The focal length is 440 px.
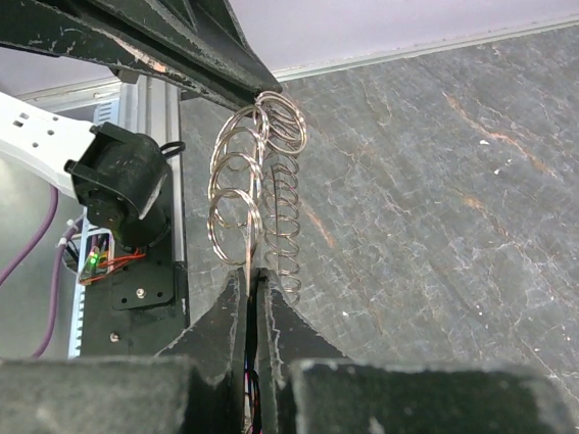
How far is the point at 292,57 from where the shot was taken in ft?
2.327

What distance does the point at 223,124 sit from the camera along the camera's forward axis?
2.030ft

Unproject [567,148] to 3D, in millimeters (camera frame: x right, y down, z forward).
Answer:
(330, -81, 550)

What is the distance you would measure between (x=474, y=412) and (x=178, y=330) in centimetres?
45.0

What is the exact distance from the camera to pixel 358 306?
455mm

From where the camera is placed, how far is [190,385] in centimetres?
3.5

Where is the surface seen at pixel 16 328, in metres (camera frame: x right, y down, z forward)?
(-0.300, 0.123, 0.460)

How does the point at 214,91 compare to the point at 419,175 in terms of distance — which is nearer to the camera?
the point at 214,91

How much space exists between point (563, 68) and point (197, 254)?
0.548 m

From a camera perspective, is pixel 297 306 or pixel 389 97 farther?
pixel 389 97

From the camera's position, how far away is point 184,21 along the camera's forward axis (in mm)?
165

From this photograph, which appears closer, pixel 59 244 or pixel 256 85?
pixel 256 85

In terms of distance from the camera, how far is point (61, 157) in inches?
15.35

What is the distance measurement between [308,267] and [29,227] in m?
0.358

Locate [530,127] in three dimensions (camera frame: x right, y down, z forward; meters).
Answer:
(0.299, -0.111, 0.572)

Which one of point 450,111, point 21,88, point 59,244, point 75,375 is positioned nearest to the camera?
point 75,375

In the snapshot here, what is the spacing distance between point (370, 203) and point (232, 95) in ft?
1.233

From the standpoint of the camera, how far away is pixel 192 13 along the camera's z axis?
0.172 m

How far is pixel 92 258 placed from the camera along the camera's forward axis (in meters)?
0.496

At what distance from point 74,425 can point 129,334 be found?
458 millimetres

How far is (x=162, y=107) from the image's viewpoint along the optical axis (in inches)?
25.30

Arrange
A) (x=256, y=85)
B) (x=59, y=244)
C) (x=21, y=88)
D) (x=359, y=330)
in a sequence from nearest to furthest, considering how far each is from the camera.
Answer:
(x=256, y=85), (x=359, y=330), (x=59, y=244), (x=21, y=88)

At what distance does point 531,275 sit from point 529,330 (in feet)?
0.199
